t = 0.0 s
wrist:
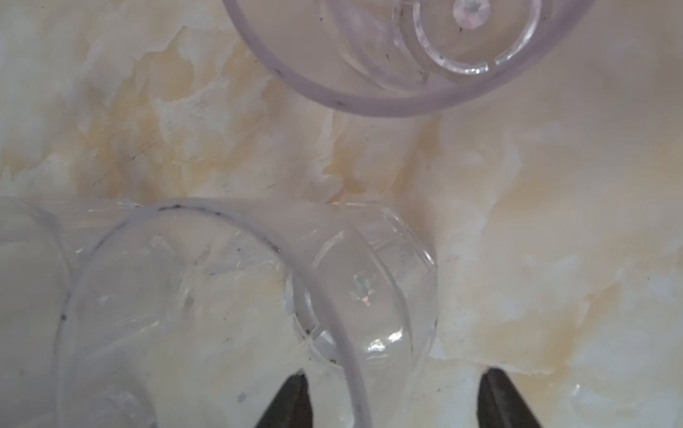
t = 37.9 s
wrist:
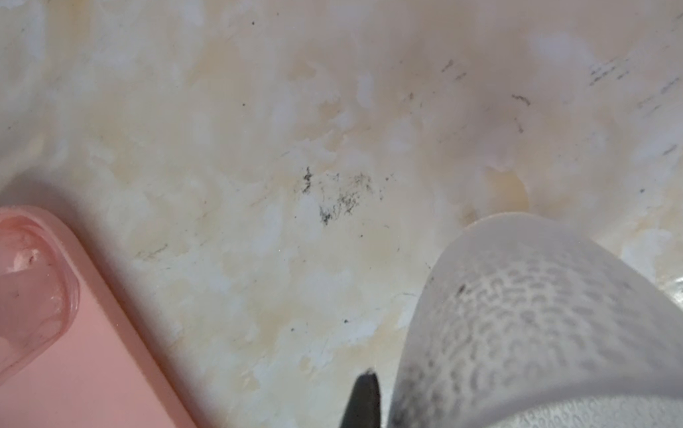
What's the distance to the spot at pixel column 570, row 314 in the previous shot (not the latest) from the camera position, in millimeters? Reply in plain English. I'd say 149 mm.
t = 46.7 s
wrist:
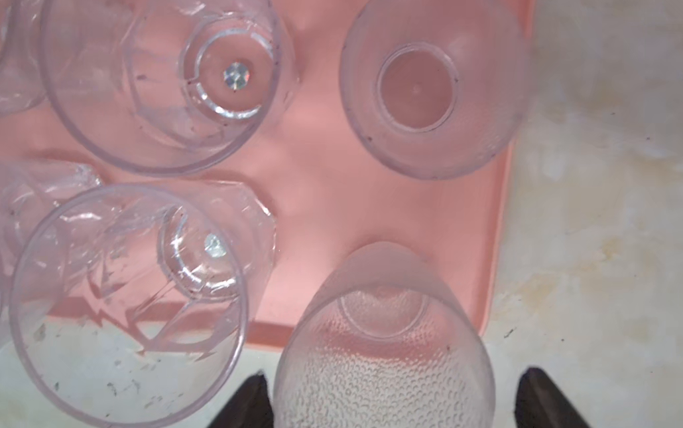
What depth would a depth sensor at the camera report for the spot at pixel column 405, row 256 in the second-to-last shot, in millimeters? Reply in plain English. The spot at pixel column 405, row 256 in the second-to-last shot sits about 178 mm away.
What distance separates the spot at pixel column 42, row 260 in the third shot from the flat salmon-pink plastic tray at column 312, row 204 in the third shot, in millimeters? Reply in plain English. It comes to 120 mm.
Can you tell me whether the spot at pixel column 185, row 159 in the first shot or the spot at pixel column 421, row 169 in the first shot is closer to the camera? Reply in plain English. The spot at pixel column 421, row 169 in the first shot is nearer.
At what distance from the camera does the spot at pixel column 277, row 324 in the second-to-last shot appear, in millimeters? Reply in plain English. Around 204 mm.
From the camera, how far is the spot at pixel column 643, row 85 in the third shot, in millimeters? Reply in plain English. Its depth is about 228 mm.
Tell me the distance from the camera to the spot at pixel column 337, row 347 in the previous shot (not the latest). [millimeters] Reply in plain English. It's about 197 mm away.
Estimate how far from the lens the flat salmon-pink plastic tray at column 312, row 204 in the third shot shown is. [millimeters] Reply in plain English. Depth: 255 mm.
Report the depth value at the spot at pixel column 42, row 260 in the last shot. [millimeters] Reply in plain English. The depth is 210 mm.
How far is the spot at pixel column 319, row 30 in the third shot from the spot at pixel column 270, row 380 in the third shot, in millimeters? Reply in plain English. About 187 mm apart.
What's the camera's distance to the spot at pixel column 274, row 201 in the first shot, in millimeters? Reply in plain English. I'd say 199 mm.
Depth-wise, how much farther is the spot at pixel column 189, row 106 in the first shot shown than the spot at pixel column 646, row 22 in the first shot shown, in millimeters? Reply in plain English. It's 88 mm deeper.
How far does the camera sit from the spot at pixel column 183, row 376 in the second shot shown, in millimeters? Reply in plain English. Close to 225 mm.
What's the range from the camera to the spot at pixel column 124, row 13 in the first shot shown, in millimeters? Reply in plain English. Close to 227 mm.
